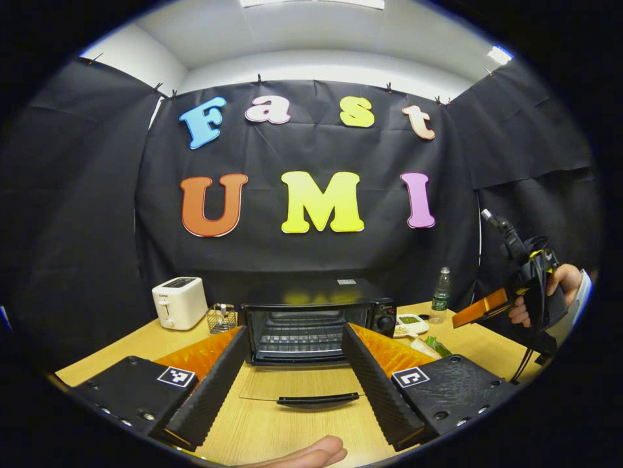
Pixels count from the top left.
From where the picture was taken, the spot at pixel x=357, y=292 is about 46 cm away.
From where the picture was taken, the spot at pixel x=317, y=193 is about 86 cm away.
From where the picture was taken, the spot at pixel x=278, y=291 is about 49 cm away.
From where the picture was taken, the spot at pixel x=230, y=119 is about 84 cm away.
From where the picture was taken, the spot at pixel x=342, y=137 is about 90 cm away.
